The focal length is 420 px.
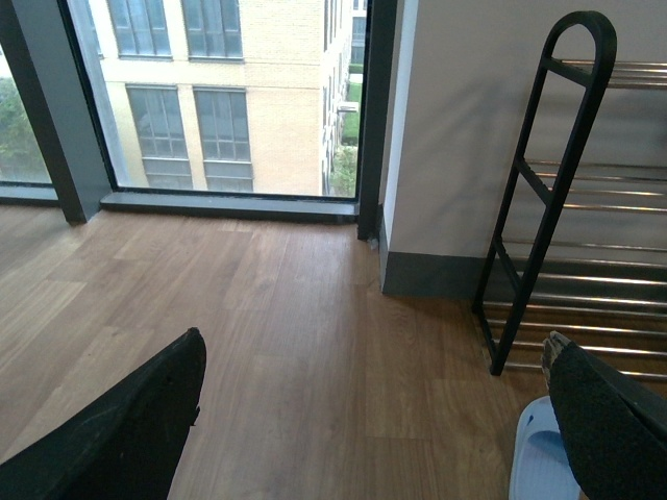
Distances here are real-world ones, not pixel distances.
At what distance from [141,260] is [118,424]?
1042 mm

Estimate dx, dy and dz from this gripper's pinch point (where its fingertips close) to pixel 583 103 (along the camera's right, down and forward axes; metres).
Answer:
(0.262, -0.186, 0.343)

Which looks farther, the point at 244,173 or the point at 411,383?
the point at 244,173

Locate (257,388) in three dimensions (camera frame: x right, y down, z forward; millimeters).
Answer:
(-124, 221, 692)

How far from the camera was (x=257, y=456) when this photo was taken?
23.38 inches

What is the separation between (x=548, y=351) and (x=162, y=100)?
1353mm

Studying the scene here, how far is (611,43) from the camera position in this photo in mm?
409

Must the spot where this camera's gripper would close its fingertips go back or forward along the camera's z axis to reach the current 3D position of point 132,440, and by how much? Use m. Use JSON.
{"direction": "back", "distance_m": 0.032}

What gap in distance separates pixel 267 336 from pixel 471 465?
40.8 cm

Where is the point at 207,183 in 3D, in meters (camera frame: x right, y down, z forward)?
(-0.405, -0.233, 1.351)

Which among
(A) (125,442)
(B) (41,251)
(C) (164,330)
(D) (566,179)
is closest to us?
(A) (125,442)

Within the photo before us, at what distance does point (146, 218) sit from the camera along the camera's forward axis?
1204 mm

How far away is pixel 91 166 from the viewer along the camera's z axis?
123.4cm

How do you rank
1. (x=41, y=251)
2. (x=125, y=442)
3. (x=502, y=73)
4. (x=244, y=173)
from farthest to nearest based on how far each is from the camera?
(x=244, y=173) > (x=41, y=251) > (x=502, y=73) > (x=125, y=442)

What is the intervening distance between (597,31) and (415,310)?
1.848 feet

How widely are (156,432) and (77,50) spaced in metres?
1.368

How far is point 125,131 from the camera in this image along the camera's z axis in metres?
1.292

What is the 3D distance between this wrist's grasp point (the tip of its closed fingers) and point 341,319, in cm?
74.6

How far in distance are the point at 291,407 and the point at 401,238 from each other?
1.255ft

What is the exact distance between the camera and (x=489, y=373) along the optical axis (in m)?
0.723

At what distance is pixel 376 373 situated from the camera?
722 mm

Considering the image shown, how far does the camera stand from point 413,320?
2.742 ft

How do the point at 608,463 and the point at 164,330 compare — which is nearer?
the point at 608,463

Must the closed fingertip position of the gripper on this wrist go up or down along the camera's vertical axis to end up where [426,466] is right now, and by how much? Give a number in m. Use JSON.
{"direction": "down", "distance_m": 0.276}

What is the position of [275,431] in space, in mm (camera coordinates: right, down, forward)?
(-86, 266, 626)

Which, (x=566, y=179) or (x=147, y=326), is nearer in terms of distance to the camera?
(x=566, y=179)

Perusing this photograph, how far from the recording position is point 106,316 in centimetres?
84.3
